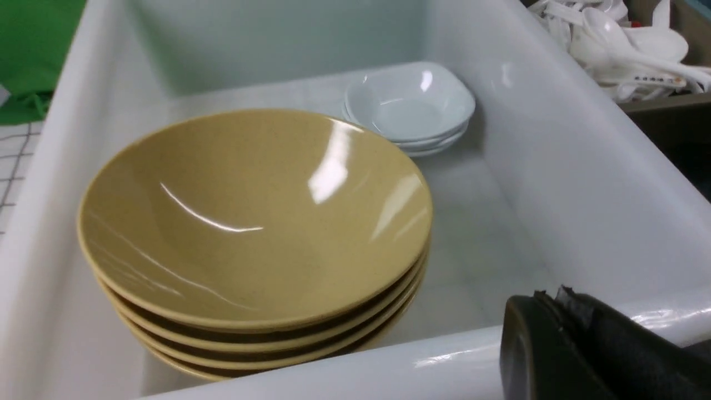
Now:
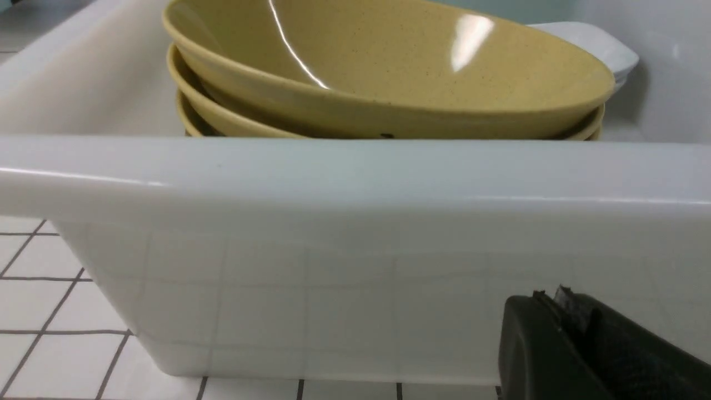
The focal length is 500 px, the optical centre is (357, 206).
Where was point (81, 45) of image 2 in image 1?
[17, 289]
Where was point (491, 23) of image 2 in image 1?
[345, 131]
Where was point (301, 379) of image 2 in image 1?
out of view
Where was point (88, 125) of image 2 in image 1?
[41, 352]
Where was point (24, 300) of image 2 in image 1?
out of view
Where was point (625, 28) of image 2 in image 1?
[465, 66]
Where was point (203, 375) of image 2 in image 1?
out of view
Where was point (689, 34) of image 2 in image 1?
[507, 92]
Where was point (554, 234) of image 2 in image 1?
out of view
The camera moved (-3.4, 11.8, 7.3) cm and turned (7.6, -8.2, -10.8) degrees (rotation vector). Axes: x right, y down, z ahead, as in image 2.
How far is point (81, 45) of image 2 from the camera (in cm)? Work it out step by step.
Match in image 1: (17, 289)
Lens distortion: small
Without the rotation = (17, 289) rotated by (-7.6, 8.2, 10.8) degrees = (92, 293)
Disparity in y = 293 − 45 = 248 px
Pixels from centre = 293 − 206 = 87 px
Depth = (focal length × move down − pixels from centre × move ahead) ÷ disparity = (500 × 11.8 − 87 × 7.3) ÷ 248 = (5900 − 635.1) ÷ 248 = 5264.9 ÷ 248 = 21.2 cm
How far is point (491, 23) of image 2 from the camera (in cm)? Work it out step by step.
Match in image 1: (345, 131)
Lens distortion: small
Without the rotation = (345, 131) rotated by (-7.6, 8.2, 10.8) degrees = (424, 203)
Disparity in y = 203 − 23 = 180 px
Pixels from centre = 203 − 206 = -3 px
Depth = (focal length × move down − pixels from centre × move ahead) ÷ disparity = (500 × 11.8 − (-3) × 7.3) ÷ 180 = (5900 − (-21.9)) ÷ 180 = 5921.9 ÷ 180 = 32.9 cm
